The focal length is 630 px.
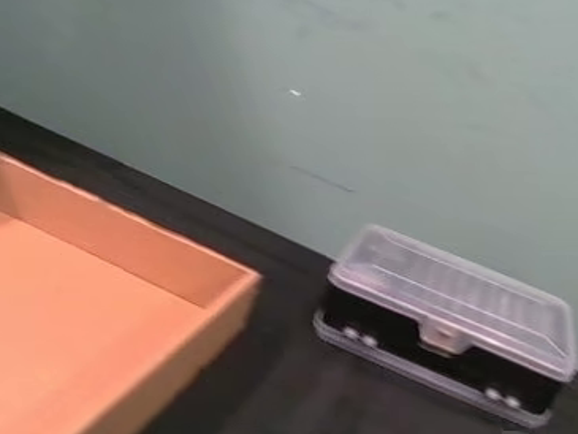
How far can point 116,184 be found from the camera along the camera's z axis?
0.506 m

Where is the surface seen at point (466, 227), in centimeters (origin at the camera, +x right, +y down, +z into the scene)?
(20.5, 1.2, 71.0)

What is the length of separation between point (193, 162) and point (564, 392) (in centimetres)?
57.2

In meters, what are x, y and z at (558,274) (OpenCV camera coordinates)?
(0.301, 0.065, 0.678)

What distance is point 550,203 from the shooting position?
660 millimetres

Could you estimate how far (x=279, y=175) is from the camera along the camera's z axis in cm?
79.6

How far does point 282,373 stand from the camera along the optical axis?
357mm

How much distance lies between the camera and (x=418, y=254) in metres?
0.424

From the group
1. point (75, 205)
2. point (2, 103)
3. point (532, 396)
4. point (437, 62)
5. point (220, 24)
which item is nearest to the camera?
point (532, 396)

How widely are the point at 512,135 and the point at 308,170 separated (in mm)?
248

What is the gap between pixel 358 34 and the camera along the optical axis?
2.292 ft

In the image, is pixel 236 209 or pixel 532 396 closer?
pixel 532 396

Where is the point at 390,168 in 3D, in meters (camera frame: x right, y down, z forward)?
(0.119, -0.056, 0.729)

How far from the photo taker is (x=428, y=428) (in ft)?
1.134

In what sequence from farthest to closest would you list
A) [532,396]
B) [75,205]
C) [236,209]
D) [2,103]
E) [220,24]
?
[2,103] > [236,209] > [220,24] > [75,205] > [532,396]

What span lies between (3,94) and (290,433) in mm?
822

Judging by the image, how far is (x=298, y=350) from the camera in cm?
38.0

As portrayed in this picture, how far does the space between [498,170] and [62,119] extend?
61.5 centimetres

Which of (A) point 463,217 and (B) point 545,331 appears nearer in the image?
(B) point 545,331

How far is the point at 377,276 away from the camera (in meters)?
0.383

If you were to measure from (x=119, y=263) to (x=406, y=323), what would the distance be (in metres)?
0.184

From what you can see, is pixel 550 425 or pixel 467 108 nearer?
pixel 550 425

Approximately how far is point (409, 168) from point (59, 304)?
0.464m
